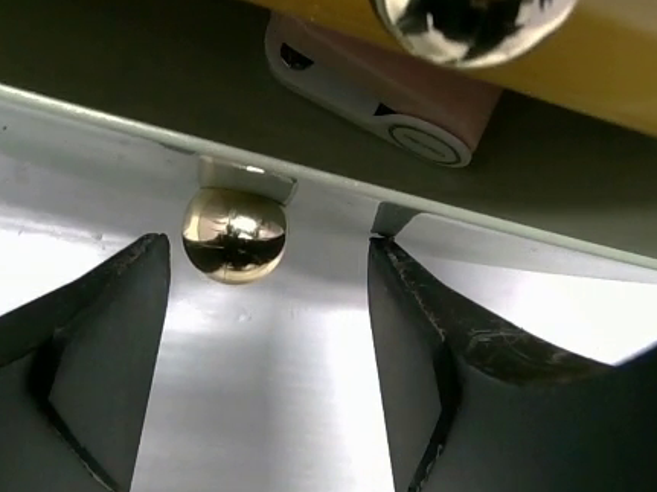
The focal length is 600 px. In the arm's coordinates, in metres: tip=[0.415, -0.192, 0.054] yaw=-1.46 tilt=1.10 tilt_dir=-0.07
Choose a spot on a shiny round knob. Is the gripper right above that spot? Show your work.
Shiny round knob: at (232, 229)
Going straight down, the gripper lands at: (265, 249)
Gap right in the picture: about -0.012 m
Gap up in the picture: about 0.003 m
Picture right, in the arm's axes = (cos(yaw), sin(yaw)) = (cos(-1.46), sin(-1.46)) = (0.111, -0.994)
Picture up, in the arm's axes = (-sin(yaw), cos(yaw)) = (0.994, 0.111)
Move = gap right * picture right + gap up * picture up = -0.012 * (0.111, -0.994) + 0.003 * (0.994, 0.111) = (0.002, 0.012) m
Goal = tip + move = (0.415, -0.192) + (0.002, 0.012) = (0.417, -0.180) m
Length of the move = sqrt(0.002^2 + 0.012^2) = 0.012 m
Lined up (within 0.02 m)? 0.012 < 0.02, so yes
